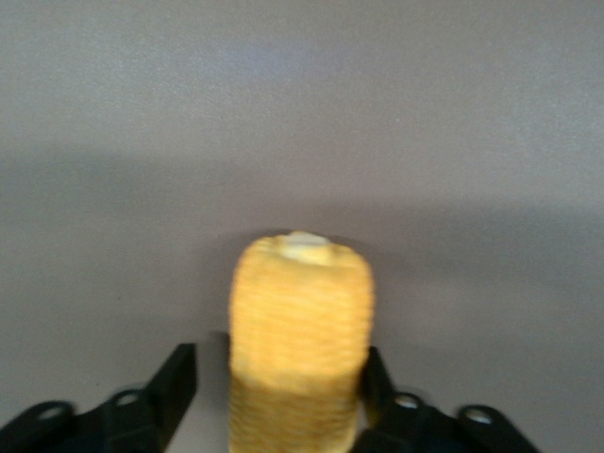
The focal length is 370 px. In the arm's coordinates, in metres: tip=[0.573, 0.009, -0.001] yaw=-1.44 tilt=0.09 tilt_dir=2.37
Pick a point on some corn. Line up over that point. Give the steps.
Corn: pixel (303, 288)
Where the gripper would land: (280, 360)
Error right in the picture ~ 0.013 m
Error up in the picture ~ 0.049 m
Picture right, in the arm's axes = (cos(yaw), sin(yaw)) = (cos(-1.44), sin(-1.44)) = (0.130, -0.991)
Picture up, in the arm's axes = (-sin(yaw), cos(yaw)) = (0.991, 0.130)
Move = error right * picture right + error up * picture up = 0.013 * (0.130, -0.991) + 0.049 * (0.991, 0.130) = (0.050, -0.007) m
Goal = tip + move = (0.573, 0.009) + (0.050, -0.007) = (0.623, 0.002) m
Length of the move = sqrt(0.050**2 + (-0.007)**2) = 0.050 m
Lined up already (within 0.02 m)? 0.050 >= 0.02, so no
